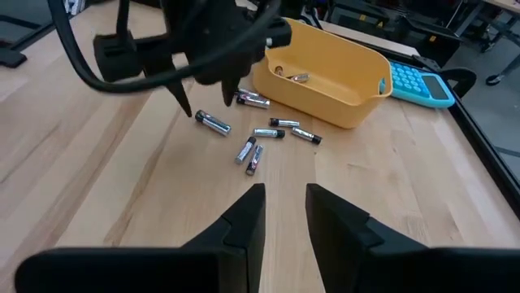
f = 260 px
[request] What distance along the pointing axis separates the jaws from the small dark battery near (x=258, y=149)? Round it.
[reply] 0.21 meters.
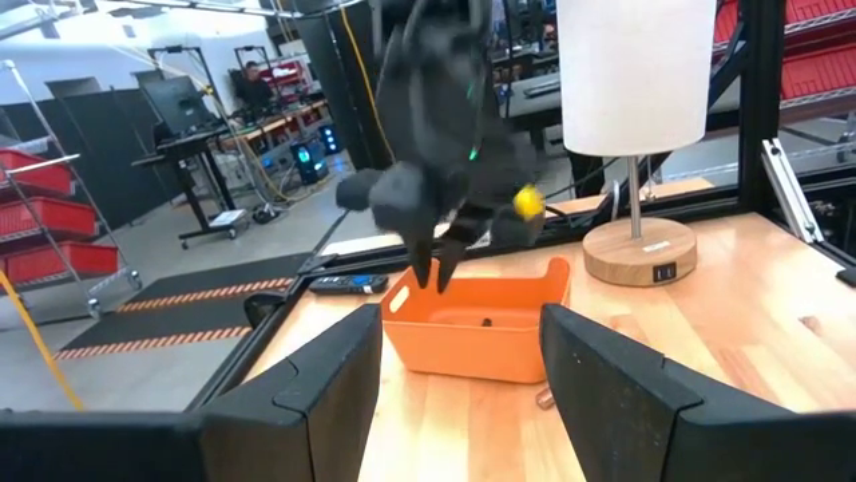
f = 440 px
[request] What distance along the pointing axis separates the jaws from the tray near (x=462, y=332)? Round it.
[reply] 0.27 meters.
